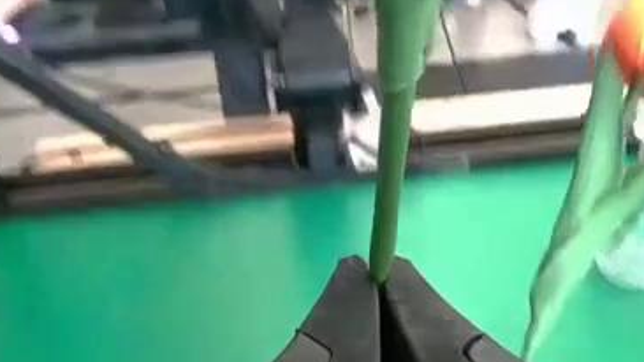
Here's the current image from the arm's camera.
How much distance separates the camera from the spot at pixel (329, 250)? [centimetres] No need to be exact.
Approximately 53 cm
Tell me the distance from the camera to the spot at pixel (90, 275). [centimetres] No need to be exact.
Approximately 52 cm
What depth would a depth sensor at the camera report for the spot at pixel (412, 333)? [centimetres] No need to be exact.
Approximately 8 cm
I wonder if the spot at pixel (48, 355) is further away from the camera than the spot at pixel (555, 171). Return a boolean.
False
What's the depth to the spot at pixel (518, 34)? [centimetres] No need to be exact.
Approximately 334 cm
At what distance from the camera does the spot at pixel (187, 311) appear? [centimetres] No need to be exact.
Approximately 48 cm
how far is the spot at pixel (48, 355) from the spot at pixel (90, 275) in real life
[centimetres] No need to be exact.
Approximately 9 cm
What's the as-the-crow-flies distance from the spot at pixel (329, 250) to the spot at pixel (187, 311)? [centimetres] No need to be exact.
Approximately 14 cm
